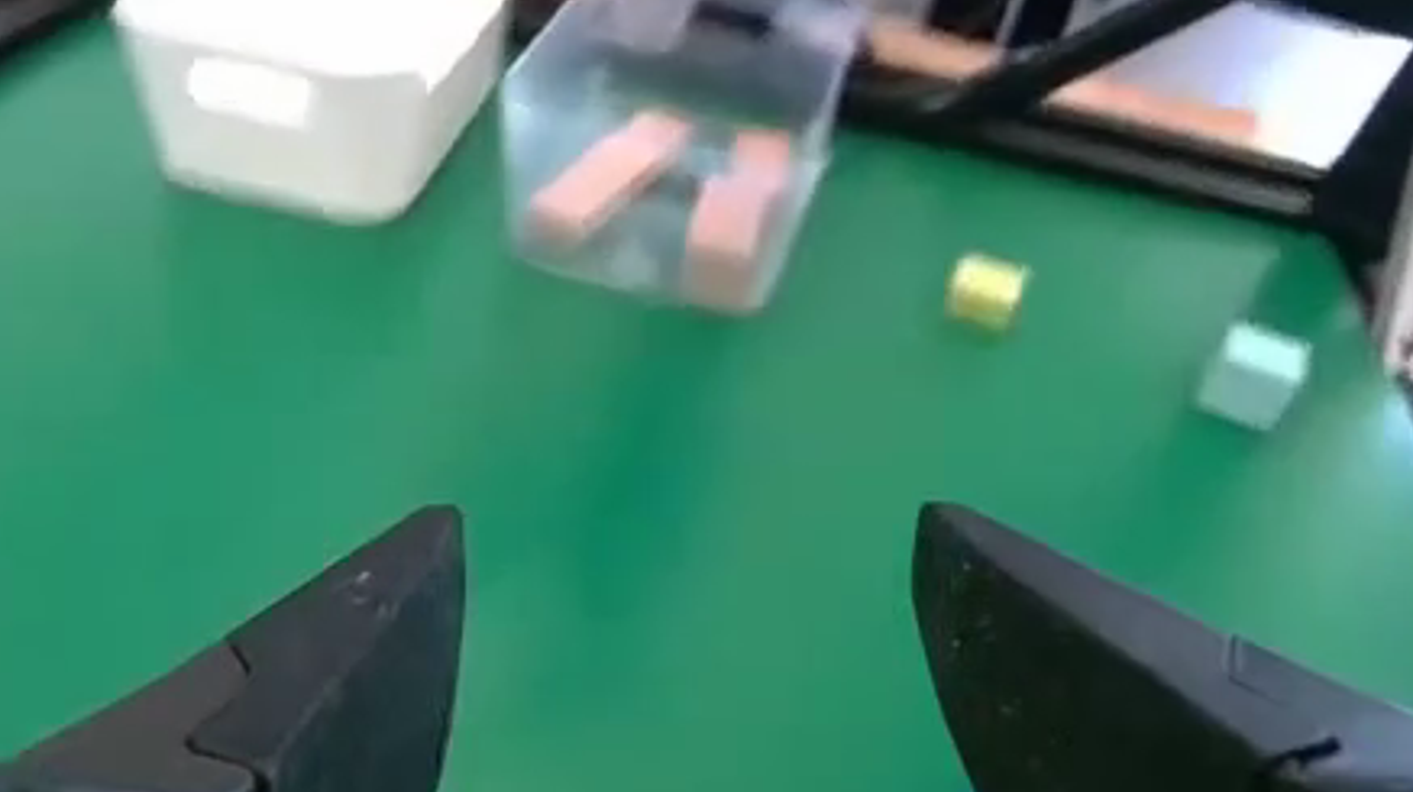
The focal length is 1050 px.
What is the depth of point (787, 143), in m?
0.574
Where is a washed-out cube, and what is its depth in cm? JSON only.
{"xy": [1252, 379], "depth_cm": 44.2}
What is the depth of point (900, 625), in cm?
35.4
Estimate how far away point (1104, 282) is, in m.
0.530
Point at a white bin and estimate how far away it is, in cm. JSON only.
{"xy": [305, 98], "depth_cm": 44.4}
